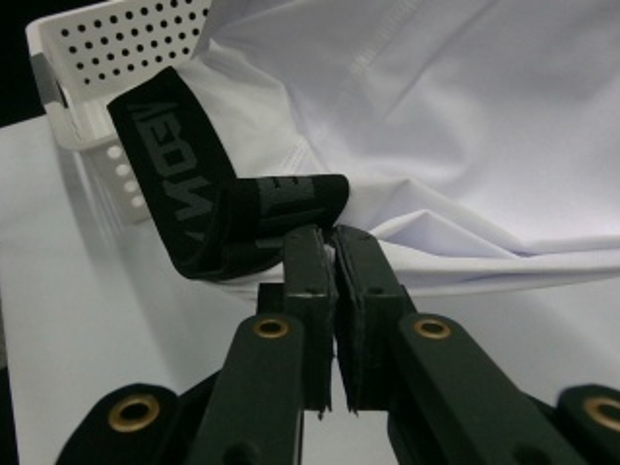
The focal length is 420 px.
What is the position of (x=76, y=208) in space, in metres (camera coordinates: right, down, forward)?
(-0.187, -0.019, 0.327)

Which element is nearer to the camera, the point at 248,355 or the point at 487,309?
the point at 248,355

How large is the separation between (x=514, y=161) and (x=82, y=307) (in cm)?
26.1

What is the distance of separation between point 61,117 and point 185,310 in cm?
14.9

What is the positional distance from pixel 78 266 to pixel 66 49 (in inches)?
8.55

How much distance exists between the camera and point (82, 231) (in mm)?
310

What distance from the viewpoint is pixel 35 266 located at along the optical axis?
29.0cm

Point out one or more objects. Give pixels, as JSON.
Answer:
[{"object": "black waistband", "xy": [258, 208]}]

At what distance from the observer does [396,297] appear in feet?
0.249

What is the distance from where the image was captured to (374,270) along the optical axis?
0.278 feet

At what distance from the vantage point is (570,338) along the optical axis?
0.810 feet

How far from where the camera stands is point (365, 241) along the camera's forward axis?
0.099m

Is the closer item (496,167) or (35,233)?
(496,167)

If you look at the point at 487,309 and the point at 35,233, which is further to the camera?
the point at 35,233

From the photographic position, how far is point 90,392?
231mm

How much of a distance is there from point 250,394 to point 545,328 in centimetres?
24.6

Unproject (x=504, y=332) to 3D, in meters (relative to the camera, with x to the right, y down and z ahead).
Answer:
(0.113, 0.058, 0.250)

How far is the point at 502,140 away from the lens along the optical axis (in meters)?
0.171
